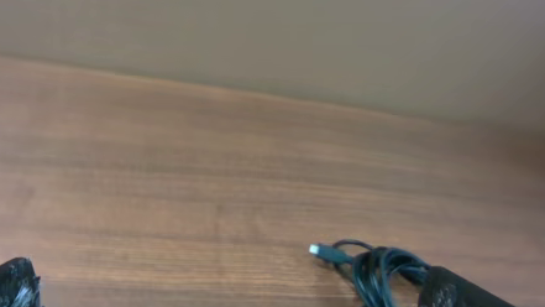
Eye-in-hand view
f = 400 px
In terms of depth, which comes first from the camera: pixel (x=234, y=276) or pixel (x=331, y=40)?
Pixel (x=234, y=276)

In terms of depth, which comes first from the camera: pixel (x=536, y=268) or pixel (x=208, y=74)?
Pixel (x=536, y=268)

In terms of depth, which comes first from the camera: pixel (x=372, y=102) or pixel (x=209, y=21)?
Pixel (x=209, y=21)

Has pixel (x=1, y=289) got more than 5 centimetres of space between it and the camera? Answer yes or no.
Yes

